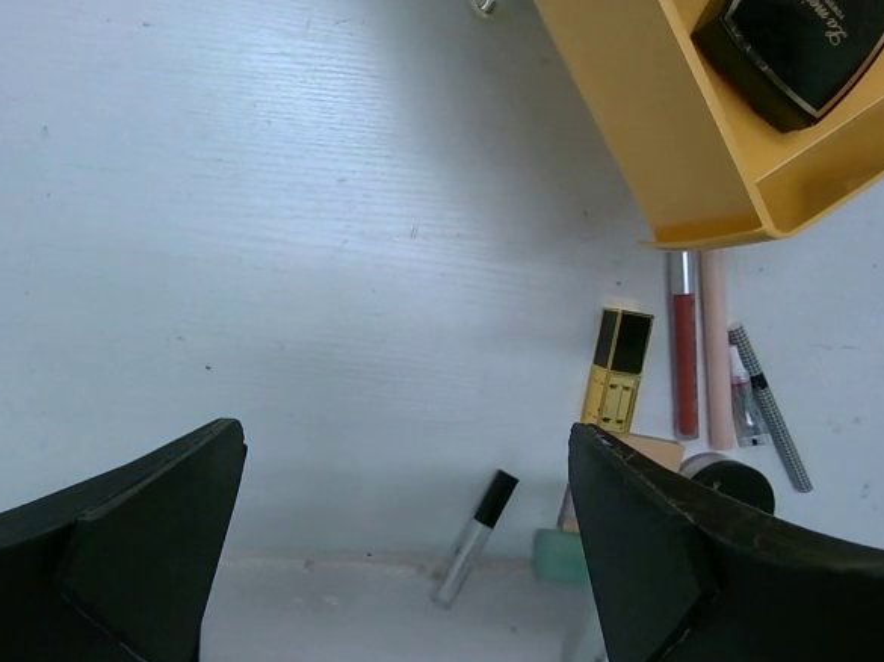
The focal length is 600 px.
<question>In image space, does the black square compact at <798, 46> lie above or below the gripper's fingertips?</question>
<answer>Above.</answer>
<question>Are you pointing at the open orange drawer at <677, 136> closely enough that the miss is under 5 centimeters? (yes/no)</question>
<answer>No.</answer>
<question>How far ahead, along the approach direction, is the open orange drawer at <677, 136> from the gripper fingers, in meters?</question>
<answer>0.105 meters.</answer>
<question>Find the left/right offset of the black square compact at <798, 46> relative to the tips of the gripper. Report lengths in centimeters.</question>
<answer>15.1 centimeters to the right.</answer>
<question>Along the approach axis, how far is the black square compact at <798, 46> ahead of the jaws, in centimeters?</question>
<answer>16.3 centimeters.</answer>
